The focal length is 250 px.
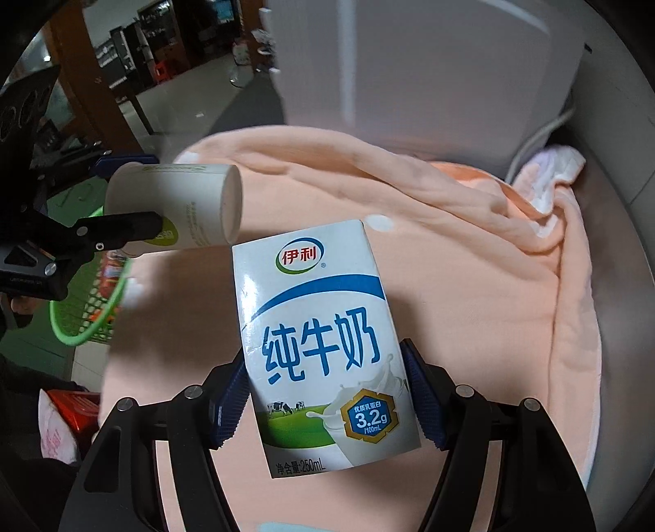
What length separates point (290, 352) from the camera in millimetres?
93

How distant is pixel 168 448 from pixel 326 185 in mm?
279

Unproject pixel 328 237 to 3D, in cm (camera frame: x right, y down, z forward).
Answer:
(0.1, -1.8, 10.9)

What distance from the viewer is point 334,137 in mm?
203

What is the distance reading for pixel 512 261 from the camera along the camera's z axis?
184 mm

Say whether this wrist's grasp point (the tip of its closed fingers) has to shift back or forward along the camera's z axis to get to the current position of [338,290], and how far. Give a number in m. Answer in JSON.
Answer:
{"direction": "back", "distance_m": 0.028}

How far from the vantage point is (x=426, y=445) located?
0.140 meters

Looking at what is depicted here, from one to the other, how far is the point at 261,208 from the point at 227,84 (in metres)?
3.251

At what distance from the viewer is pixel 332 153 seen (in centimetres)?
21.3

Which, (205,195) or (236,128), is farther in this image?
(236,128)

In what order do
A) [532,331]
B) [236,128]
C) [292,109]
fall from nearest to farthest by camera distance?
1. [532,331]
2. [292,109]
3. [236,128]

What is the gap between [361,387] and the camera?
0.286 feet

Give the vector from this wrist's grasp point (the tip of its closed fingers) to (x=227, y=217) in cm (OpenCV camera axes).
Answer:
(-5.9, -7.2, 0.6)

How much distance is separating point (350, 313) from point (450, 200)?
0.514ft

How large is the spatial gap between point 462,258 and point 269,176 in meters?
0.212

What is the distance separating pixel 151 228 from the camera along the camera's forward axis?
0.376 feet

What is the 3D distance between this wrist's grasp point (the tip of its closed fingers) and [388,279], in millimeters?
89

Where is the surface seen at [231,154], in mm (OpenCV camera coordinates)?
(-111, -143, 251)

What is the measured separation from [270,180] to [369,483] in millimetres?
289

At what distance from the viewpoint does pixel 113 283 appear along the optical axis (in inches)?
8.15

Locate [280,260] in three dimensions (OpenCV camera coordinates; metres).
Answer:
(-0.020, -0.008, 0.107)

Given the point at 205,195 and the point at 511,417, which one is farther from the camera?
the point at 205,195

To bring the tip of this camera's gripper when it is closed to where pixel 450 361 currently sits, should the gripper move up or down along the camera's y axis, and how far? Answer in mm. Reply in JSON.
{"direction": "down", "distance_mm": 26}

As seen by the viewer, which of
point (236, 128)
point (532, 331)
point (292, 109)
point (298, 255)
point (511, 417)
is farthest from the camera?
point (236, 128)

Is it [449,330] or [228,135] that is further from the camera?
[228,135]

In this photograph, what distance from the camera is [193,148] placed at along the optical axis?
0.260 meters

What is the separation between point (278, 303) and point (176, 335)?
0.457 ft
